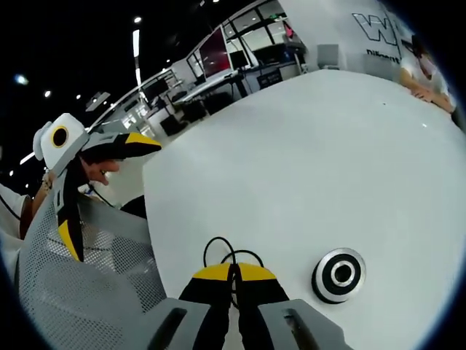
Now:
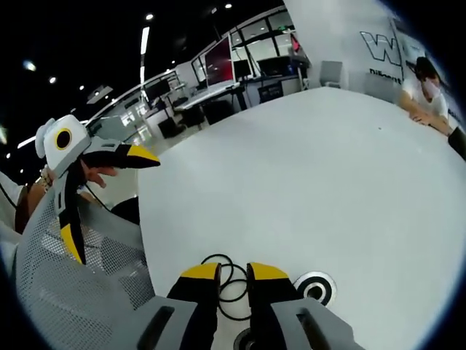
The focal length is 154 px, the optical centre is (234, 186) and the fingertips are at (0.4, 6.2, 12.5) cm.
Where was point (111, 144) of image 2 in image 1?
[110, 136]
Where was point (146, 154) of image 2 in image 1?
[146, 140]
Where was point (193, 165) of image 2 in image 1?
[197, 154]
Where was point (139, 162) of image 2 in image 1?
[139, 149]
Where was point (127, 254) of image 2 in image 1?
[135, 250]
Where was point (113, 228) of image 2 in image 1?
[119, 223]
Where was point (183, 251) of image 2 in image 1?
[193, 240]
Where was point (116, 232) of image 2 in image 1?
[122, 228]
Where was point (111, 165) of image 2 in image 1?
[111, 157]
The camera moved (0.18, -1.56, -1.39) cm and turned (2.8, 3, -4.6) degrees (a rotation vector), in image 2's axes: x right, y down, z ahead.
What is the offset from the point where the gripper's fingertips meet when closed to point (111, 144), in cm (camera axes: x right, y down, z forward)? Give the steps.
In image 1: (110, 136)
Lens distortion: too large to triangulate
Depth ≈ 16.0 cm
Right of the camera ≈ -17.3 cm
Down from the camera ≈ -5.9 cm
From the fingertips = (right, down, depth) − fingertips = (-17.3, -5.9, 16.0) − (0.4, 6.2, 12.5) = (-17.7, -12.1, 3.5) cm
Between the fingers? no
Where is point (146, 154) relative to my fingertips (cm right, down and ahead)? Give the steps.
In image 1: (146, 140)
Lens distortion: too large to triangulate
Depth ≈ 16.9 cm
Right of the camera ≈ -11.1 cm
Down from the camera ≈ -4.0 cm
From the fingertips = (right, down, depth) − fingertips = (-11.1, -4.0, 16.9) − (0.4, 6.2, 12.5) = (-11.5, -10.2, 4.4) cm
Between the fingers? no
